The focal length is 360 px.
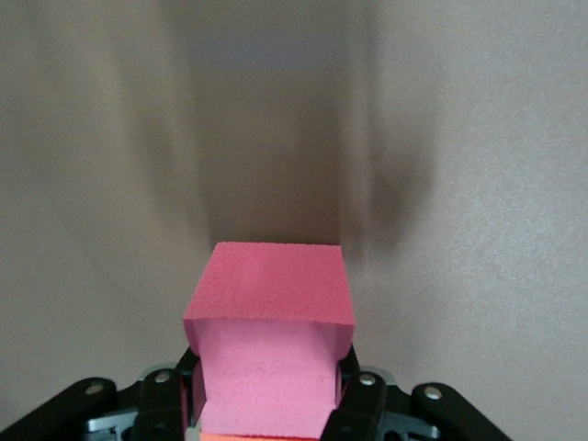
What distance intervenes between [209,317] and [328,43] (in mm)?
115

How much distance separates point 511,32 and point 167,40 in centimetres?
14.0

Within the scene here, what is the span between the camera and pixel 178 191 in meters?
0.189

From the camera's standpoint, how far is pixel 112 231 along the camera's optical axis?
214mm

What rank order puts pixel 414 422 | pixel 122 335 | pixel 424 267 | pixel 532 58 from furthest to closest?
pixel 122 335 > pixel 424 267 > pixel 532 58 > pixel 414 422

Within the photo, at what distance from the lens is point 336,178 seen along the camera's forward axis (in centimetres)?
16.2

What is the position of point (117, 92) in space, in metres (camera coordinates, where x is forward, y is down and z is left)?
(0.179, -0.067, 0.091)

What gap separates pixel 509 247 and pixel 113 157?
0.201 m

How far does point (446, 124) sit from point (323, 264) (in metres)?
0.075

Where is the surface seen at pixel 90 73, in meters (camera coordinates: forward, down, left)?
(0.179, -0.076, 0.105)

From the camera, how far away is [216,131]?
0.560 feet

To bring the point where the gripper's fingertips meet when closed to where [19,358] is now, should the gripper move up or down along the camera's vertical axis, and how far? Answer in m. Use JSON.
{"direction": "down", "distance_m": 0.049}

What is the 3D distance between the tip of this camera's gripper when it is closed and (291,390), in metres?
0.035

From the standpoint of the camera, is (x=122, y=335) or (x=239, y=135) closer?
(x=239, y=135)

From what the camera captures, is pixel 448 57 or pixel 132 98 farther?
pixel 132 98

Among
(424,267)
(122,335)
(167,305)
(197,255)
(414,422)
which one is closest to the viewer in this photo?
(414,422)

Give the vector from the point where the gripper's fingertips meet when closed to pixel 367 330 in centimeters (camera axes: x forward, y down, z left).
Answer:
(2.1, -0.7, -4.7)

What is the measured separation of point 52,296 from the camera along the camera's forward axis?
25.2 centimetres

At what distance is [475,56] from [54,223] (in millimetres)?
248

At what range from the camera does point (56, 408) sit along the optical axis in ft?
0.321

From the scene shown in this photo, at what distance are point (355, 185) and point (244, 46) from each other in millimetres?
77

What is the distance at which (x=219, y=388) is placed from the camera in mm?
131

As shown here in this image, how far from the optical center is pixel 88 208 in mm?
212

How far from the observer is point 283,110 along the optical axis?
158 mm

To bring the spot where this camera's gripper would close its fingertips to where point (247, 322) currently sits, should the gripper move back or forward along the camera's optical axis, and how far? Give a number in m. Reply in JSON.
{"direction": "back", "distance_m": 0.044}

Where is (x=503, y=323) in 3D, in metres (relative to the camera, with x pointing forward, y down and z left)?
(0.163, 0.046, -0.095)

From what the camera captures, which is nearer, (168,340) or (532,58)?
(532,58)
